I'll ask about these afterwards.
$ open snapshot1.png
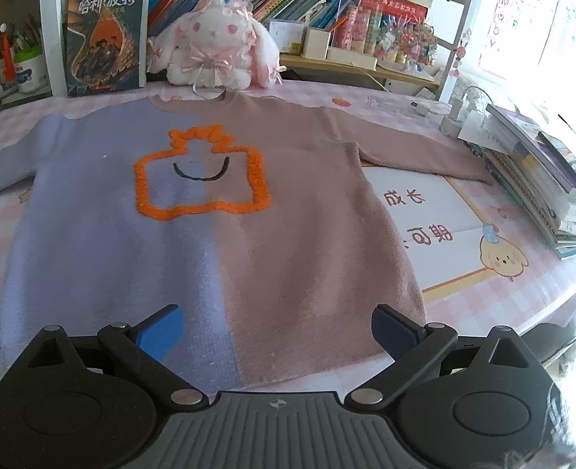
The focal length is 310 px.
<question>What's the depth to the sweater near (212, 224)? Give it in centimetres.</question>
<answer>Roughly 26.4 cm.</answer>
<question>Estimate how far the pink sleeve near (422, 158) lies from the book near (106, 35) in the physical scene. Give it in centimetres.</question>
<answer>Roughly 58.1 cm.</answer>
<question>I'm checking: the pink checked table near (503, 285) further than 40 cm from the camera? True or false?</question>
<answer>False.</answer>
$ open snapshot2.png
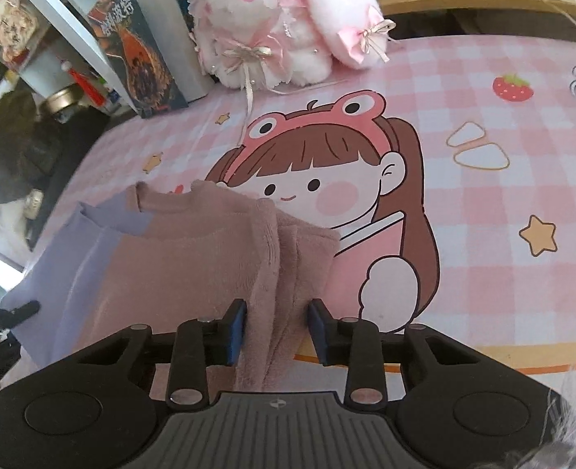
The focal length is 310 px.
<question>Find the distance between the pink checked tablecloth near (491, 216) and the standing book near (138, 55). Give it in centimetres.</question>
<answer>Roughly 45.8 cm.</answer>
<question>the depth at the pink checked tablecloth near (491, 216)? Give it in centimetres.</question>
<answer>Roughly 14.8 cm.</answer>
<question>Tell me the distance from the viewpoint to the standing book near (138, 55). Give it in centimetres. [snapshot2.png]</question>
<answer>Roughly 34.8 cm.</answer>
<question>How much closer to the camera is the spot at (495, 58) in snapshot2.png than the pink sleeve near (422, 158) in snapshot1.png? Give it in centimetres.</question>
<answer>22.5 cm.</answer>
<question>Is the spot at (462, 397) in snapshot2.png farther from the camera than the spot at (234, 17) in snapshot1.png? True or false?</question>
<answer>False.</answer>
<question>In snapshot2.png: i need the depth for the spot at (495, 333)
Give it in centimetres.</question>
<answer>Roughly 11.9 cm.</answer>
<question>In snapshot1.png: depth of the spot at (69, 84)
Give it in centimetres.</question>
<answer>Roughly 42.2 cm.</answer>
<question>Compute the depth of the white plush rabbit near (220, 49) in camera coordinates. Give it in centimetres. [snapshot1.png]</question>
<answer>Roughly 44.6 cm.</answer>
